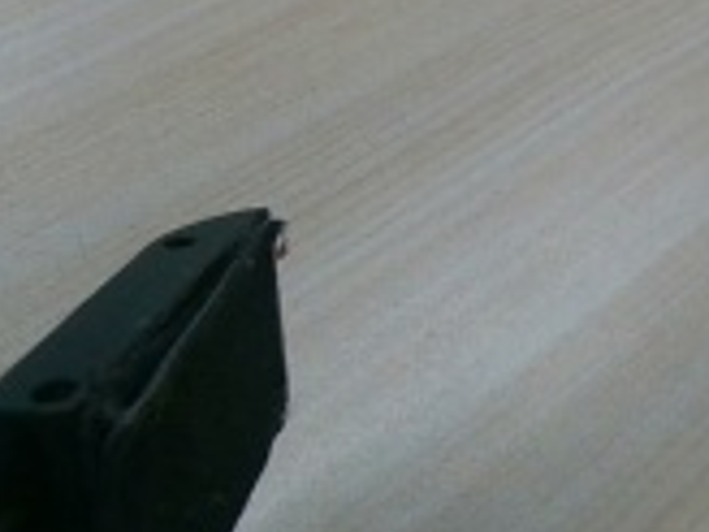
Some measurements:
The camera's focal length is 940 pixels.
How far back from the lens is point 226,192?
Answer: 152 mm.
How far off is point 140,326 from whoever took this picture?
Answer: 76 mm.
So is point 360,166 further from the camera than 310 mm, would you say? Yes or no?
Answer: No.
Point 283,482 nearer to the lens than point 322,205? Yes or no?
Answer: Yes.
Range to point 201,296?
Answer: 83 mm.
